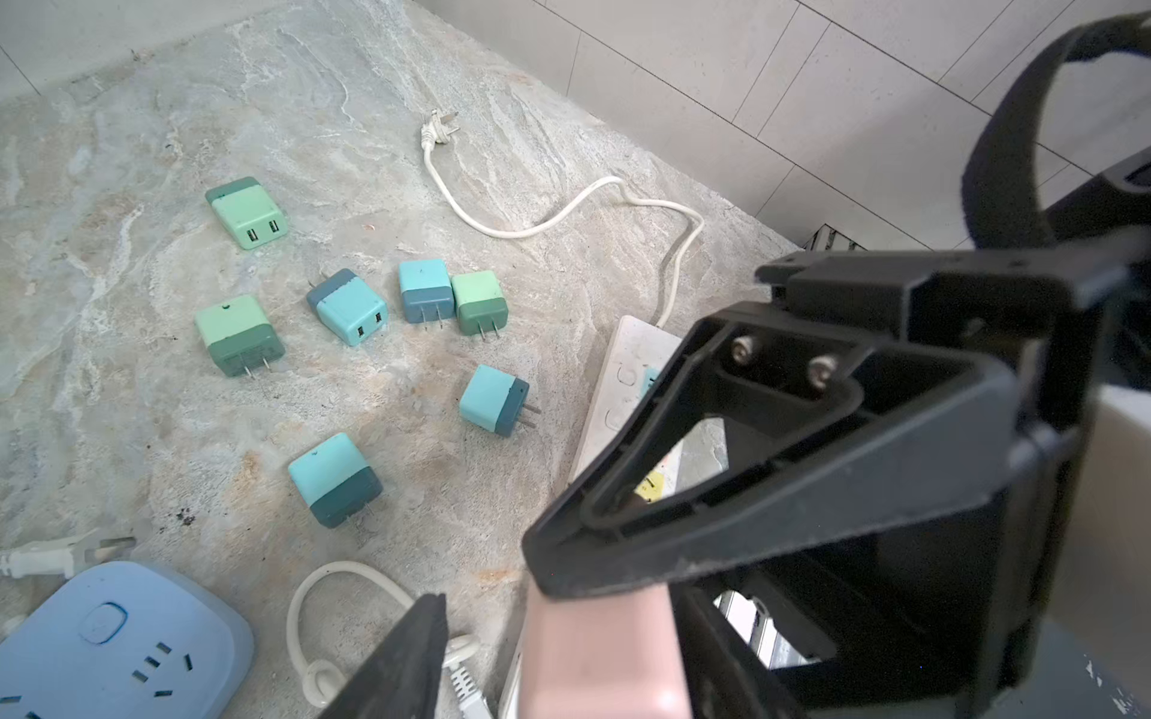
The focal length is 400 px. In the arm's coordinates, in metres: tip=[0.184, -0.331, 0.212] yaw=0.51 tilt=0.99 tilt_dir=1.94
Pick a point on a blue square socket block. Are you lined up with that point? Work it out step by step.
Blue square socket block: pixel (349, 308)
Spot straight below the gripper: (552, 615)
Offset right in the image ≈ -0.126 m
Offset up in the image ≈ 0.205 m
Image right, in the arm's axes = (cos(yaw), sin(yaw)) = (cos(0.51), sin(0.51)) = (0.873, 0.488)
Image up, in the arm's axes = (-sin(yaw), cos(yaw)) = (-0.488, 0.873)
Move = offset right × image right + offset up × image up = -0.126 × (0.873, 0.488) + 0.205 × (-0.488, 0.873) = (-0.210, 0.117) m
New position = tip + move = (0.184, -0.331) + (-0.210, 0.117) = (-0.026, -0.214) m
Distance to move = √((-0.210)² + 0.117²) = 0.240 m
Lined up (within 0.02 m)? 0.240 ≥ 0.02, so no
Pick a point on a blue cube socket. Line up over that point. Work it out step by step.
Blue cube socket: pixel (425, 283)
Spot straight below the gripper: (552, 615)
Offset right in the image ≈ -0.073 m
Offset up in the image ≈ 0.237 m
Image right, in the arm's axes = (cos(yaw), sin(yaw)) = (cos(0.51), sin(0.51)) = (0.873, 0.488)
Image up, in the arm's axes = (-sin(yaw), cos(yaw)) = (-0.488, 0.873)
Move = offset right × image right + offset up × image up = -0.073 × (0.873, 0.488) + 0.237 × (-0.488, 0.873) = (-0.179, 0.171) m
New position = tip + move = (0.184, -0.331) + (-0.179, 0.171) = (0.005, -0.160) m
Distance to move = √((-0.179)² + 0.171²) = 0.248 m
Lined up to begin with (within 0.02 m)? 0.248 ≥ 0.02, so no
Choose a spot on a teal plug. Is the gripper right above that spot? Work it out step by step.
Teal plug: pixel (241, 203)
Spot straight below the gripper: (552, 615)
Offset right in the image ≈ -0.227 m
Offset up in the image ≈ 0.289 m
Image right, in the arm's axes = (cos(yaw), sin(yaw)) = (cos(0.51), sin(0.51)) = (0.873, 0.488)
Image up, in the arm's axes = (-sin(yaw), cos(yaw)) = (-0.488, 0.873)
Move = offset right × image right + offset up × image up = -0.227 × (0.873, 0.488) + 0.289 × (-0.488, 0.873) = (-0.339, 0.142) m
New position = tip + move = (0.184, -0.331) + (-0.339, 0.142) = (-0.155, -0.189) m
Distance to move = √((-0.339)² + 0.142²) = 0.368 m
Lined up (within 0.02 m)? 0.368 ≥ 0.02, so no
